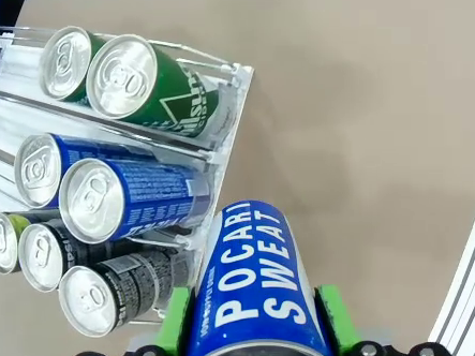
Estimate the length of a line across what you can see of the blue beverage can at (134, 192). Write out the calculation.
Physical span: about 4.7 cm
Edge pixels: (134, 161), (134, 234)
Span in the image = 234 - 161 = 73 px
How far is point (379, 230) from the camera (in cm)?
31.3
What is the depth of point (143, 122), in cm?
23.1
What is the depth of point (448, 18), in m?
0.29
